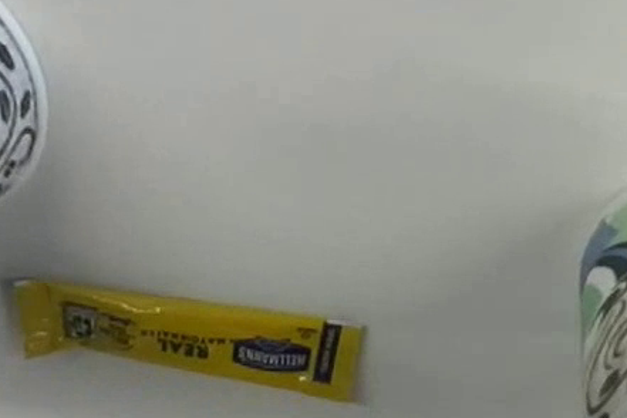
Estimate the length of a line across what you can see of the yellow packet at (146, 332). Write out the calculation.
Actual size ≈ 11.3 cm
Edges: (15, 313), (359, 363)
Size in the image = √((359 - 15)² + (363 - 313)²) = 348 px
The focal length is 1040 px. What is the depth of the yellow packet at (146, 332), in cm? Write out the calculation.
Depth = focal length · actual size / size in the image = 1040 · 11.3 / 348 = 33.8 cm
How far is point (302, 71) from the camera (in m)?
0.302
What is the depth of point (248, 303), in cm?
34.6
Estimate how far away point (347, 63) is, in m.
0.301
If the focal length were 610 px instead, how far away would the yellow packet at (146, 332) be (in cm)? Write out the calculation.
Depth = focal length · actual size / size in the image = 610 · 11.3 / 348 = 19.8 cm
